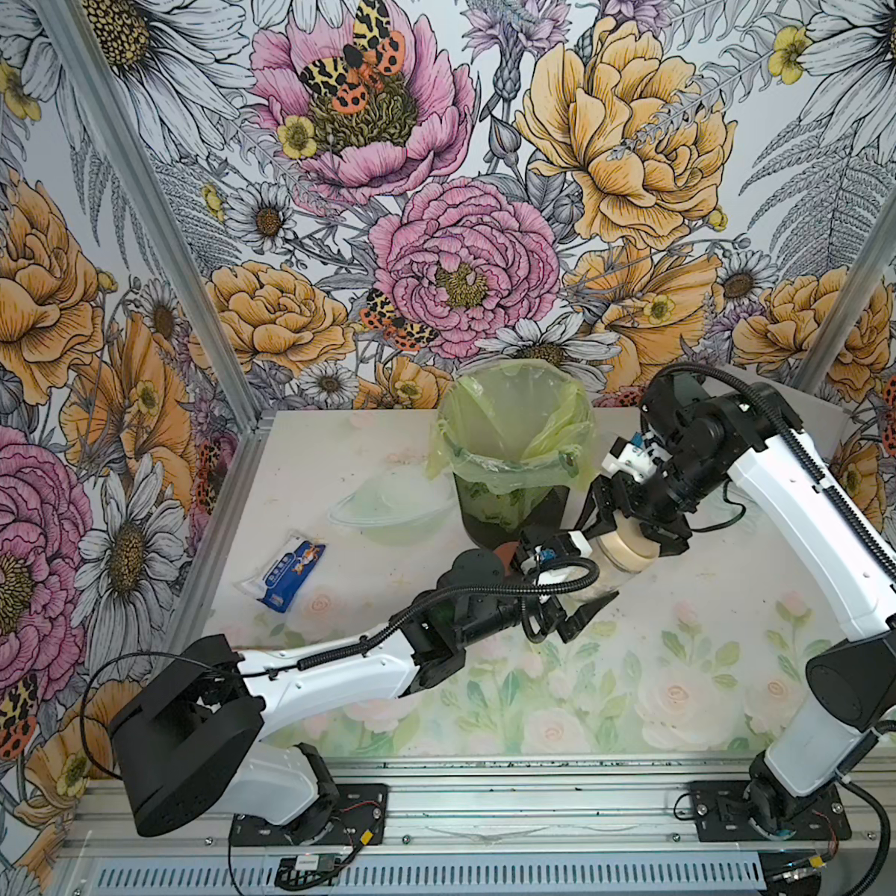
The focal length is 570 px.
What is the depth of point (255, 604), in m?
0.934
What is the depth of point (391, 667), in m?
0.560
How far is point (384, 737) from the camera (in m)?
0.819
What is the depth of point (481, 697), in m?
0.856
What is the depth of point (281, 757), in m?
0.602
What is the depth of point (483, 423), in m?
0.946
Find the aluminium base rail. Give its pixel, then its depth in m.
(455, 826), 0.744 m
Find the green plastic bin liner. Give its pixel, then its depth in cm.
(505, 425), 93.4 cm
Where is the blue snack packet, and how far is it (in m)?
(280, 579), 0.948 m
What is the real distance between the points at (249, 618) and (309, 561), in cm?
13.0
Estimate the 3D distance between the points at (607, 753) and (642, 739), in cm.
5.5
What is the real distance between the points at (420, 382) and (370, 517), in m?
0.320
